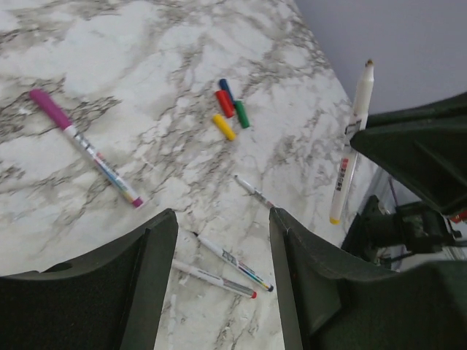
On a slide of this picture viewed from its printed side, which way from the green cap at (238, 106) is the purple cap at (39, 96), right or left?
Left.
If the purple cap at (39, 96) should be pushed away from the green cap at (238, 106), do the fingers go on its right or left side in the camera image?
Right.
